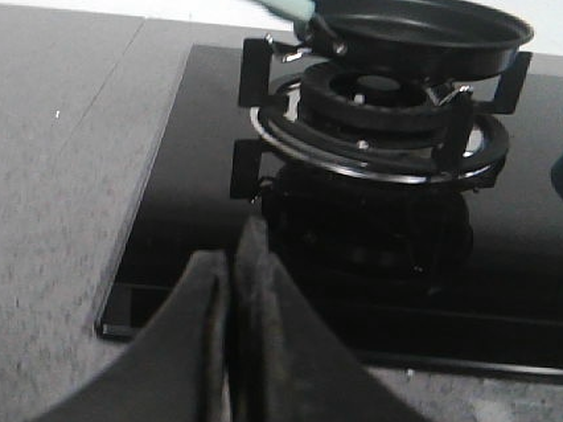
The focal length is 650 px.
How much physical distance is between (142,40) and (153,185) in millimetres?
305

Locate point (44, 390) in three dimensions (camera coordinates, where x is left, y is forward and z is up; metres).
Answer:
(0.086, 0.239, -0.065)

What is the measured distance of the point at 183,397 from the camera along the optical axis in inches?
2.82

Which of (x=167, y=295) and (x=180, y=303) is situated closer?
(x=180, y=303)

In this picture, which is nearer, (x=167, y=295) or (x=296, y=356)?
(x=296, y=356)

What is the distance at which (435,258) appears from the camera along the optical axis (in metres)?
0.338

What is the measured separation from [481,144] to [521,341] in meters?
0.195

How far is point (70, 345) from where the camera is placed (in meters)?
0.259

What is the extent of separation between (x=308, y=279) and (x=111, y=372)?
234 millimetres

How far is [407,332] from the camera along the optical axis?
28.6cm

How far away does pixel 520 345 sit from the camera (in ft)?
0.945

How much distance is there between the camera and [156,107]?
0.481 meters

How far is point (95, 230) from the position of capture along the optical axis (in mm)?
330

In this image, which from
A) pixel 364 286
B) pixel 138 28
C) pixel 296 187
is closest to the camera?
pixel 364 286

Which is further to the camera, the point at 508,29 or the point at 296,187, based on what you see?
the point at 508,29

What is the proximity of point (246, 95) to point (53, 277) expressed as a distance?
0.650 feet

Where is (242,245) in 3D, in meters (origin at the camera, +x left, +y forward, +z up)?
(0.008, 0.131, -0.007)

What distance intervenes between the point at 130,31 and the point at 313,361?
2.042 feet

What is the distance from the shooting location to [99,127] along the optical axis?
1.443 feet

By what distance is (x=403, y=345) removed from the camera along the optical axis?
278mm

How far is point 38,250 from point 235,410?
0.770ft

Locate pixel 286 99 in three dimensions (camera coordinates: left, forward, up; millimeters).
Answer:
(-3, 447, 77)

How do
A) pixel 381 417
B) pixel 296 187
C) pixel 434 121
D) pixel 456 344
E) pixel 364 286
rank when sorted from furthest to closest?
1. pixel 434 121
2. pixel 296 187
3. pixel 364 286
4. pixel 456 344
5. pixel 381 417
